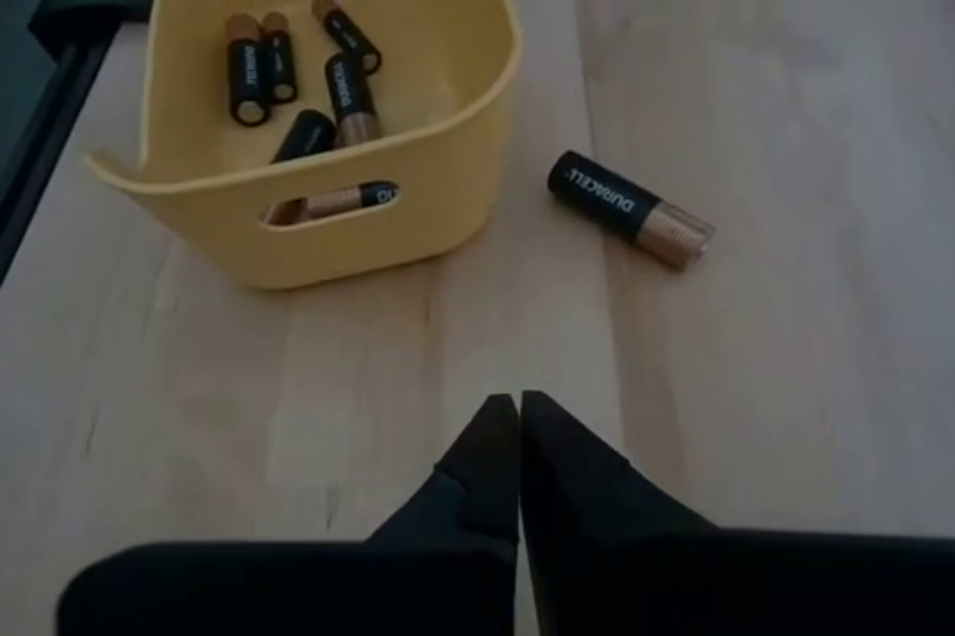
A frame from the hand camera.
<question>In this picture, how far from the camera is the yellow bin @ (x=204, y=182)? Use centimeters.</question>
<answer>12.8 centimeters.</answer>
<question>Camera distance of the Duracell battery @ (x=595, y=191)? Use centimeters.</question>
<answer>16.7 centimeters.</answer>
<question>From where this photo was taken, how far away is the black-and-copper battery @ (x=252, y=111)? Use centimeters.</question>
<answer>20.0 centimeters.</answer>
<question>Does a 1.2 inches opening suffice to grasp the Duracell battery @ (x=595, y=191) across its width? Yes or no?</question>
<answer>Yes.</answer>
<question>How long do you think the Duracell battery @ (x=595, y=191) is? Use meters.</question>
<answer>0.048 meters.</answer>
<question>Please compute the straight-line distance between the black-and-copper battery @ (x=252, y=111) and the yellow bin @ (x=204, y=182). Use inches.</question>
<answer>3.3 inches.</answer>
